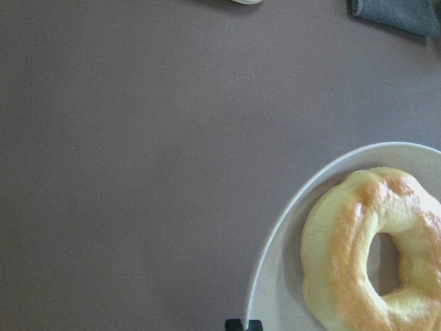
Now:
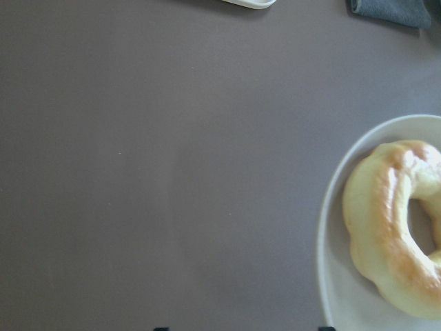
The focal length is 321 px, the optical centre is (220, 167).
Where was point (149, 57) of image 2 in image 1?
[123, 48]
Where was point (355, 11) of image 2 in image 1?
[355, 13]
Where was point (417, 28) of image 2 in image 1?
[424, 36]
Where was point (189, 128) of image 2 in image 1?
[159, 127]
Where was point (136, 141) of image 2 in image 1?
[99, 137]
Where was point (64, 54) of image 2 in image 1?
[29, 38]
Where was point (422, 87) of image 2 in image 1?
[424, 99]
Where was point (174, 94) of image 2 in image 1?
[147, 89]
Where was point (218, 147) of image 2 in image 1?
[190, 150]
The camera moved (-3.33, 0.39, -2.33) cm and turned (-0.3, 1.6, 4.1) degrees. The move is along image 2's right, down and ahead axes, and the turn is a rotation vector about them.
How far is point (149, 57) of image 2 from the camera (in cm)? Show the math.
Same point in image 1: (123, 48)
Lens distortion: small
With the camera's turn undone = (123, 48) rotated by (0.3, -1.6, -4.1) degrees = (104, 53)
Parallax in x = 104 - 149 = -45 px
Pixels from centre = 104 - 220 = -116 px
Depth = (focal length * move right - pixels from centre * move ahead) / parallax = (321 * (-3.33) - (-116) * (-2.33)) / (-45) = (-1068.93 - 270.28) / (-45) = -1339.21 / (-45) = 29.8 cm
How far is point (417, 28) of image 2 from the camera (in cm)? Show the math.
Same point in image 1: (424, 36)
Lens distortion: small
With the camera's turn undone = (424, 36) rotated by (0.3, -1.6, -4.1) degrees = (402, 22)
Parallax in x = 402 - 417 = -15 px
Pixels from centre = 402 - 220 = 182 px
Depth = (focal length * move right - pixels from centre * move ahead) / parallax = (321 * (-3.33) - 182 * (-2.33)) / (-15) = (-1068.93 - (-424.06)) / (-15) = -644.87 / (-15) = 43.0 cm
